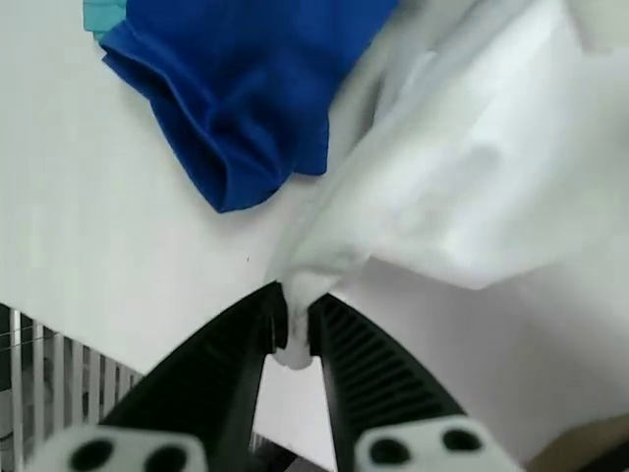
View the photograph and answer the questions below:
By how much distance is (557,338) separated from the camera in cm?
16.2

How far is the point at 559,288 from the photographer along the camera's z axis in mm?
160

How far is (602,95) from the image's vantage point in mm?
140

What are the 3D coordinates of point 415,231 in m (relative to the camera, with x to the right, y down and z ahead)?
(0.034, -0.002, 0.151)

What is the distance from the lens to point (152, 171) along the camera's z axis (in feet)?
0.840

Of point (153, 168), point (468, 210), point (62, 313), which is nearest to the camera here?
point (468, 210)

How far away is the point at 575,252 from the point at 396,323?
0.074 meters

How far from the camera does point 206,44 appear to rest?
7.38 inches

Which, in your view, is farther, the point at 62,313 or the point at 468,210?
the point at 62,313

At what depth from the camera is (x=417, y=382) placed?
0.094m

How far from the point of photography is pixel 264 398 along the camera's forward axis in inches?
9.16

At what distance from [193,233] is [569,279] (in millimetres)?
181

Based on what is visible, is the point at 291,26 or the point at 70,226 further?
the point at 70,226

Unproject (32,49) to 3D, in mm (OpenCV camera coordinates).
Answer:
(-189, -127, 298)

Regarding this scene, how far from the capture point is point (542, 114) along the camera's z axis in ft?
0.475

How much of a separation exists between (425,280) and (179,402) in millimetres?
122

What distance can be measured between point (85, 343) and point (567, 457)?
0.289 metres

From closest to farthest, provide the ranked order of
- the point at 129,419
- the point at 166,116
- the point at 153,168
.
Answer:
the point at 129,419 < the point at 166,116 < the point at 153,168

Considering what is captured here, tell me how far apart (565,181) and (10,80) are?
356mm

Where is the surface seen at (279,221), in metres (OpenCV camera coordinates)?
(-0.017, -0.008, 0.217)

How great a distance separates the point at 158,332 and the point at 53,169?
13.7 cm

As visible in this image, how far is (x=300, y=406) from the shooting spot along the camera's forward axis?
223 millimetres

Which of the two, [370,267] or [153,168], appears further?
[153,168]
